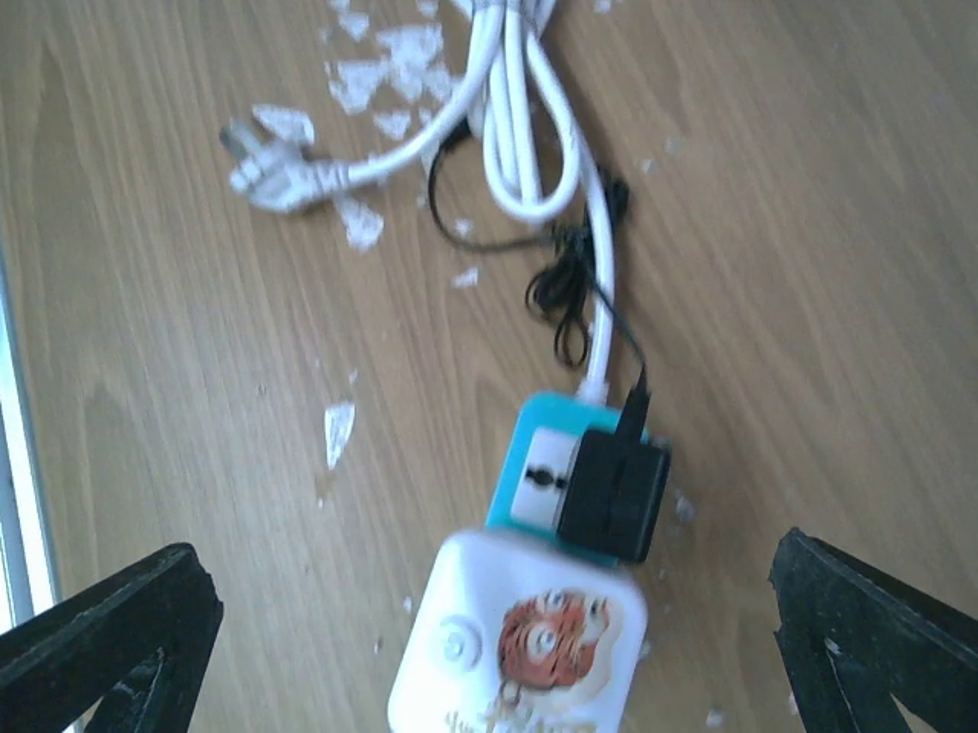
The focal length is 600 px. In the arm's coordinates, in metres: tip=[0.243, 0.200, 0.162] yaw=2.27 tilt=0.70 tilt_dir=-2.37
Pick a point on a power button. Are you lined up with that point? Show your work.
Power button: at (456, 642)
Spot straight below the gripper: (509, 551)
Error right in the picture ≈ -0.013 m
Error up in the picture ≈ -0.022 m
Picture right, in the arm's axes = (cos(yaw), sin(yaw)) = (cos(2.27), sin(2.27)) = (-0.644, 0.765)
Picture up, in the arm's axes = (-sin(yaw), cos(yaw)) = (-0.765, -0.644)
Move = error right × picture right + error up × picture up = -0.013 × (-0.644, 0.765) + (-0.022) × (-0.765, -0.644) = (0.025, 0.004) m
New position = tip + move = (0.243, 0.200) + (0.025, 0.004) = (0.268, 0.204) m
Distance to move = √(0.025² + 0.004²) = 0.025 m
Lined up (within 0.02 m)? 0.025 ≥ 0.02, so no
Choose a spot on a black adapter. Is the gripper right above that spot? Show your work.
Black adapter: at (619, 474)
Spot straight below the gripper: (509, 551)
Error right in the picture ≈ 0.031 m
Error up in the picture ≈ 0.020 m
Picture right, in the arm's axes = (cos(yaw), sin(yaw)) = (cos(2.27), sin(2.27)) = (-0.644, 0.765)
Picture up, in the arm's axes = (-sin(yaw), cos(yaw)) = (-0.765, -0.644)
Move = error right × picture right + error up × picture up = 0.031 × (-0.644, 0.765) + 0.020 × (-0.765, -0.644) = (-0.035, 0.011) m
New position = tip + move = (0.243, 0.200) + (-0.035, 0.011) = (0.208, 0.211) m
Distance to move = √((-0.035)² + 0.011²) = 0.037 m
Lined up (within 0.02 m)? 0.037 ≥ 0.02, so no
